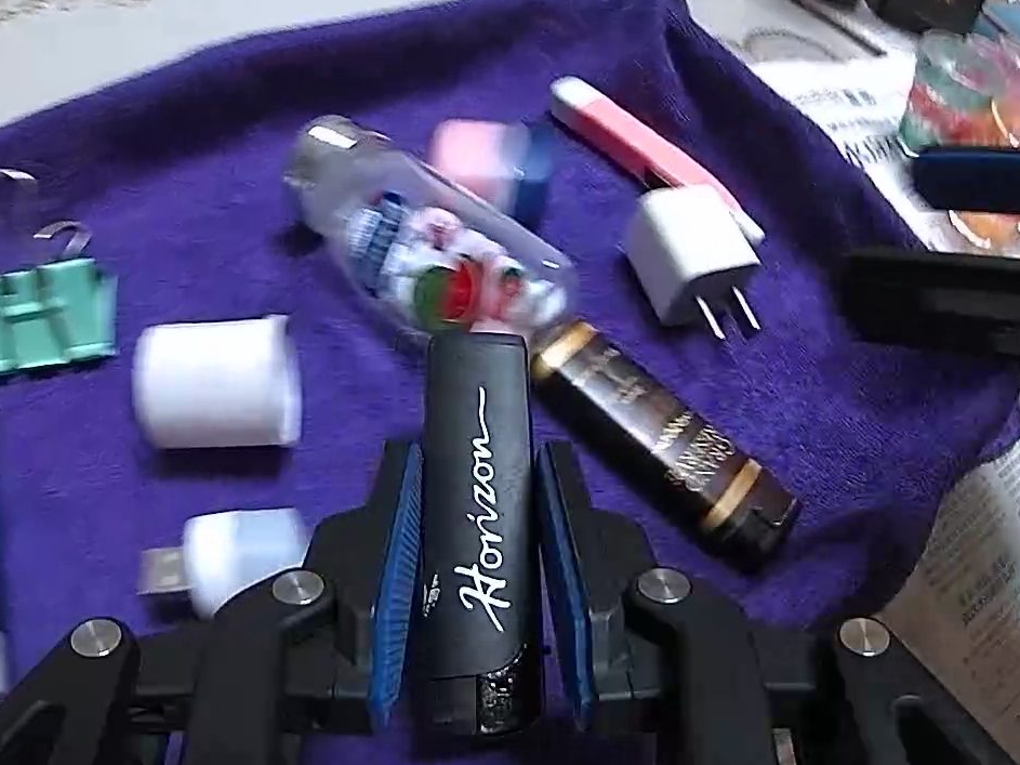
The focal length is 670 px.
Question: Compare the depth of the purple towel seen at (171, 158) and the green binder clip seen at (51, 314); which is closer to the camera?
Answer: The green binder clip, by the look of it.

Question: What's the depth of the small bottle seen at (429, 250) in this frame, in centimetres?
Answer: The depth is 14.9 centimetres.

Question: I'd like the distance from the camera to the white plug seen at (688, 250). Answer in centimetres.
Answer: The camera is 16.3 centimetres from the white plug seen at (688, 250).

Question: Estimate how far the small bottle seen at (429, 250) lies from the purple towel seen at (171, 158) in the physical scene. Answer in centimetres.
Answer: Somewhere around 10.0 centimetres.

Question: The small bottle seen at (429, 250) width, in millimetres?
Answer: Somewhere near 34 millimetres.

